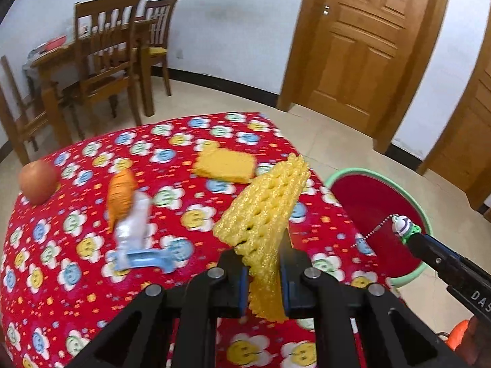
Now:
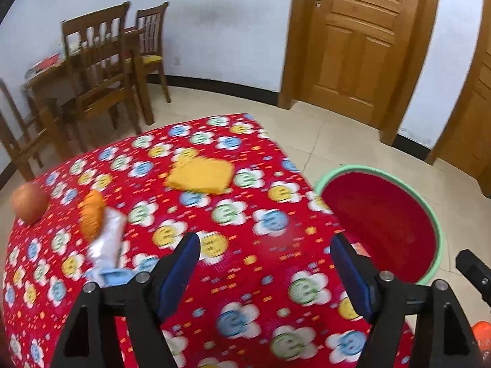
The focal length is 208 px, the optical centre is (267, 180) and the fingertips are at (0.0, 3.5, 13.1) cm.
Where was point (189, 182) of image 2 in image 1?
[216, 171]
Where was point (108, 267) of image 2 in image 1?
[134, 249]
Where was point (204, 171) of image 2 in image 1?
[229, 161]
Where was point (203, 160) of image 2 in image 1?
[227, 152]
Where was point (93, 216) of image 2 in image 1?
[126, 195]
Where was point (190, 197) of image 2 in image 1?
[216, 185]
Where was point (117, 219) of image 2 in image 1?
[144, 201]
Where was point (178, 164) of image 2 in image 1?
[203, 153]
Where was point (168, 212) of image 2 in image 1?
[195, 197]
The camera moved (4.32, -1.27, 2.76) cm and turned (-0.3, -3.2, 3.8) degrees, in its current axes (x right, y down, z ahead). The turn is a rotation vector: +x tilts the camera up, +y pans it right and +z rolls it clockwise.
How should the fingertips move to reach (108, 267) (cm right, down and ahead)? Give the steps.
Same point in image 1: (134, 249)
Lens distortion: too large to triangulate
Depth by eye ≈ 15.0 cm
Right of the camera ≈ -16.1 cm
Down from the camera ≈ 8.8 cm
Offset = (right, down, depth) - fingertips = (-16.1, 8.8, 15.0) - (0.0, 3.5, 13.1) = (-16.1, 5.3, 1.9) cm
Between the fingers? no
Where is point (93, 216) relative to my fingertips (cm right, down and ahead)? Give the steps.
Same point in image 1: (126, 195)
Lens distortion: too large to triangulate
Depth by eye ≈ 14.9 cm
Right of the camera ≈ -17.1 cm
Down from the camera ≈ 3.5 cm
Offset = (right, down, depth) - fingertips = (-17.1, 3.5, 14.9) - (0.0, 3.5, 13.1) = (-17.1, 0.0, 1.8) cm
Between the fingers? no
